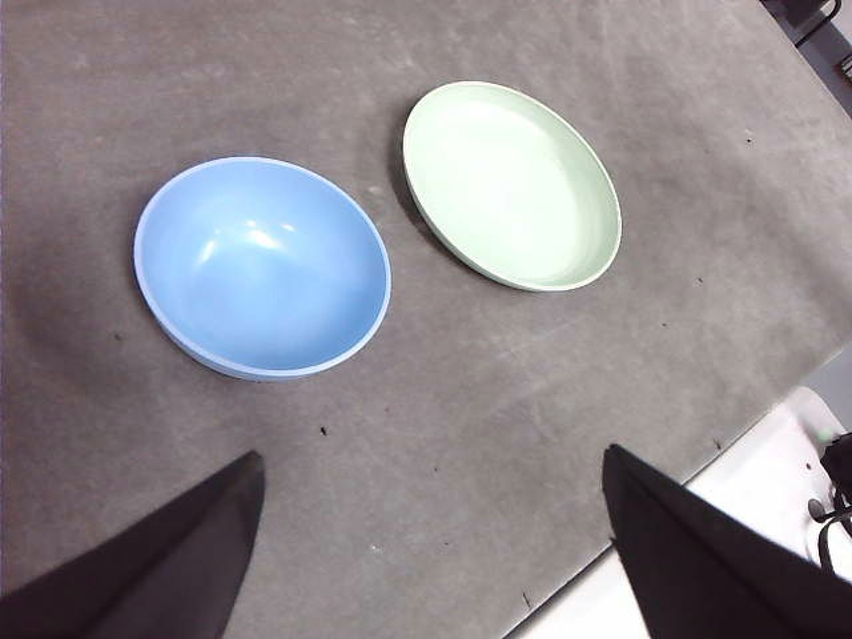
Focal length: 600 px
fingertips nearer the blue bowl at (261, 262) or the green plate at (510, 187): the blue bowl
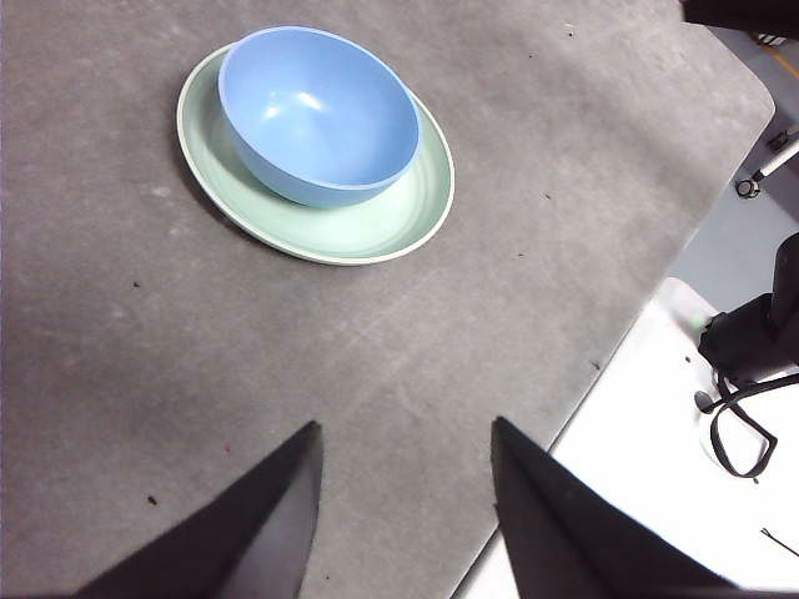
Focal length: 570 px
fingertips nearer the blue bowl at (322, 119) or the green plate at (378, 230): the green plate
